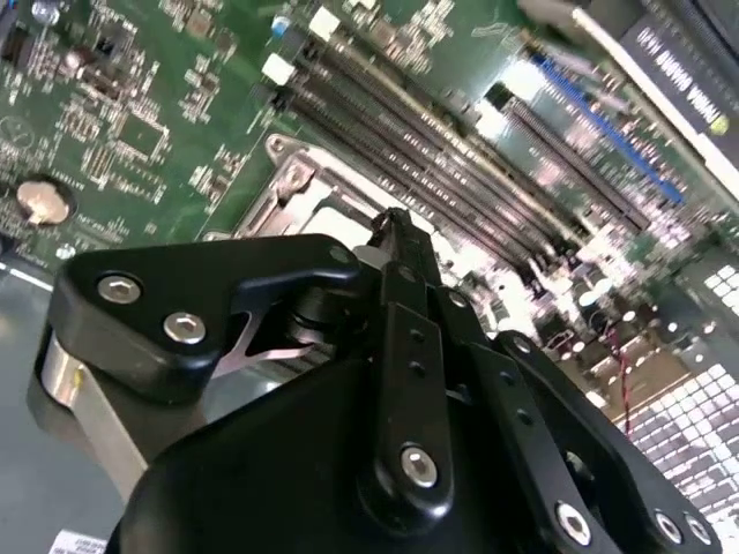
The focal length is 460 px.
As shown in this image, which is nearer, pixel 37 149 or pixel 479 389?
pixel 479 389

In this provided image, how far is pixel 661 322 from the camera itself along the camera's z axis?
0.232 meters

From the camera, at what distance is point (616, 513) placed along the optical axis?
8.4 cm

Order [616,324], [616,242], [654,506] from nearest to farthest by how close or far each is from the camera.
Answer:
1. [654,506]
2. [616,242]
3. [616,324]

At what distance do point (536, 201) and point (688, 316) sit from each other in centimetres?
10.1

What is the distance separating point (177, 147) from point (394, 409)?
0.516 feet

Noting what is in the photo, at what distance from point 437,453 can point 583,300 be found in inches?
7.21

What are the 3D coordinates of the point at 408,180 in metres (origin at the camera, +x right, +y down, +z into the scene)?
(0.017, -0.039, 0.193)

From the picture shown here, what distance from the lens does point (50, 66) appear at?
167 millimetres

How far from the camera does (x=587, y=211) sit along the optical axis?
0.671 ft

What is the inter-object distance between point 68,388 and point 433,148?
0.492 ft

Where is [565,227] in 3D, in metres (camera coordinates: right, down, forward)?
(0.089, -0.020, 0.205)

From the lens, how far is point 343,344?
0.111 m

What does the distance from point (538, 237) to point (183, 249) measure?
0.166 meters

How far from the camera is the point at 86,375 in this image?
0.073 metres

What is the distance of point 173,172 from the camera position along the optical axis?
191 millimetres

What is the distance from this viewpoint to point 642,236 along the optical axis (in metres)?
0.214

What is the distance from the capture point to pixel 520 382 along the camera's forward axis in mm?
94

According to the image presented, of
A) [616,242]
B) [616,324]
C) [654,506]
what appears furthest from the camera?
[616,324]

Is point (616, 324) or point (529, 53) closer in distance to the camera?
point (529, 53)

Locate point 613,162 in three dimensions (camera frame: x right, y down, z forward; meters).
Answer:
(0.104, -0.047, 0.192)

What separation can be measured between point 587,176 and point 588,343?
0.106m
